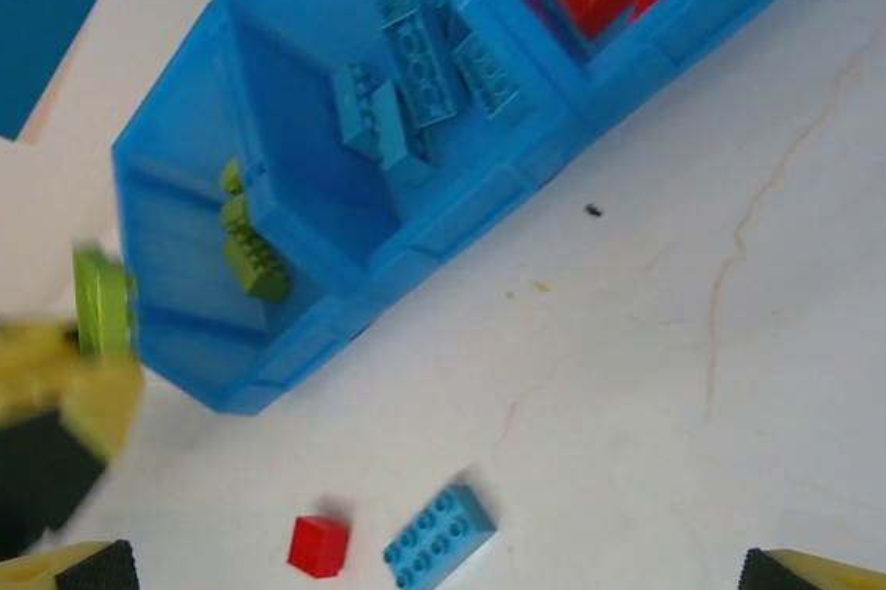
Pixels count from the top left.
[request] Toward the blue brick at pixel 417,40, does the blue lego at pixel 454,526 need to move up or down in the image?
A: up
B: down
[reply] A
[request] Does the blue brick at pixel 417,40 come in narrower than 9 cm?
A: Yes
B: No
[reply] A
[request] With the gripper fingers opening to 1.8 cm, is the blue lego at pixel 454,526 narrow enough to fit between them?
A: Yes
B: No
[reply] B
